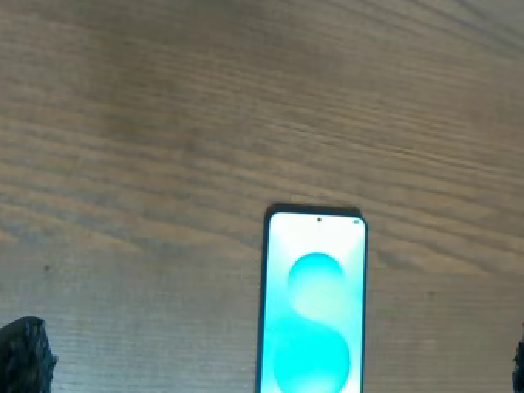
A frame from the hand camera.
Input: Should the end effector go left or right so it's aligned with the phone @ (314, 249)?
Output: right
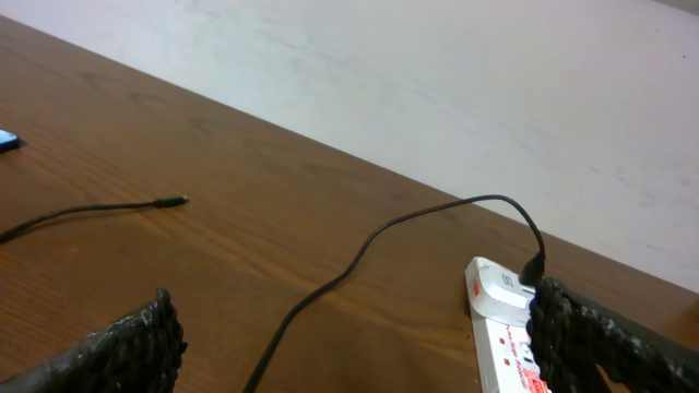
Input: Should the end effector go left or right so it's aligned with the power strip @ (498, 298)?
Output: right
